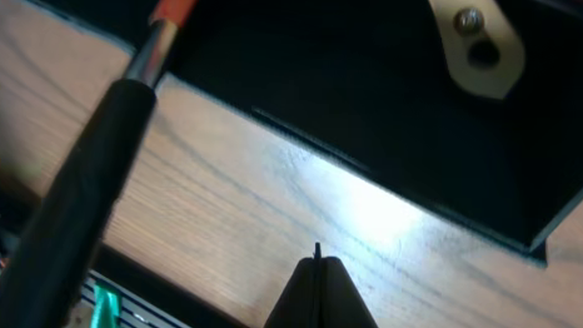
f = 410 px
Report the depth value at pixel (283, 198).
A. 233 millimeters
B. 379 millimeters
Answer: A
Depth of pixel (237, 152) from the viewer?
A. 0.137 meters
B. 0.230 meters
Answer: B
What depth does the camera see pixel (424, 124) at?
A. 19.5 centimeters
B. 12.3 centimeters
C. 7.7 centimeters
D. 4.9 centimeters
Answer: B
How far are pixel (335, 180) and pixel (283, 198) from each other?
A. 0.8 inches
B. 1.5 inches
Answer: B
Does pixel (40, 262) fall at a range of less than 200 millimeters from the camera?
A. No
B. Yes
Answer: B
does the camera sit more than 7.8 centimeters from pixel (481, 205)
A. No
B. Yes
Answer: B
